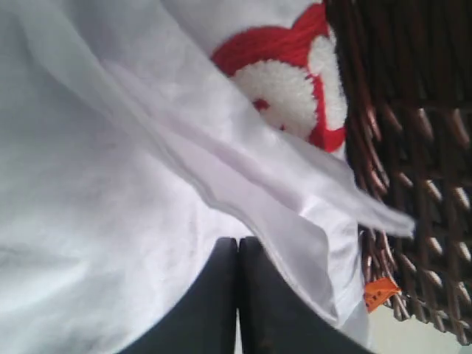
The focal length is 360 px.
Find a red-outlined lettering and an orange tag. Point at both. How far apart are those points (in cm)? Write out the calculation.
Red-outlined lettering: pixel (287, 82), depth: about 15.7 cm
Orange tag: pixel (380, 293), depth: about 24.1 cm
Gap in the image plane: about 14.1 cm
Depth gap = 24.1 - 15.7 = 8.4 cm
Straight-line distance = sqrt(gap in the image plane^2 + depth gap^2) = sqrt(14.1^2 + 8.4^2) = 16.4 cm
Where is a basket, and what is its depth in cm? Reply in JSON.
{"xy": [420, 147], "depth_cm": 18.2}
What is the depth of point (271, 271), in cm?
9.3
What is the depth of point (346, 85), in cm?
18.6
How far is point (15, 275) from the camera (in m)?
0.115
